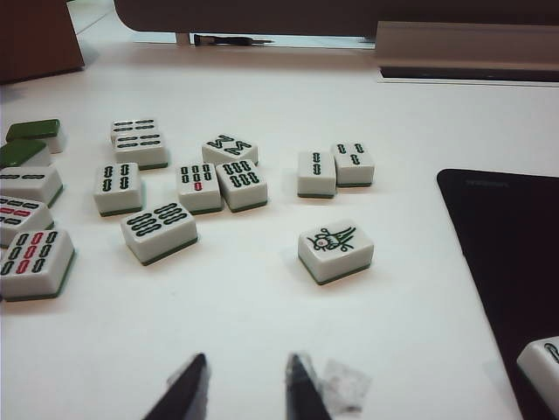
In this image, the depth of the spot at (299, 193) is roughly 34.5 cm.
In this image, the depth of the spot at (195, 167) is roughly 33.9 cm.
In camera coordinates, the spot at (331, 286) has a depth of 26.6 cm.
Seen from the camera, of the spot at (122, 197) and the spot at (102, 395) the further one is the spot at (122, 197).
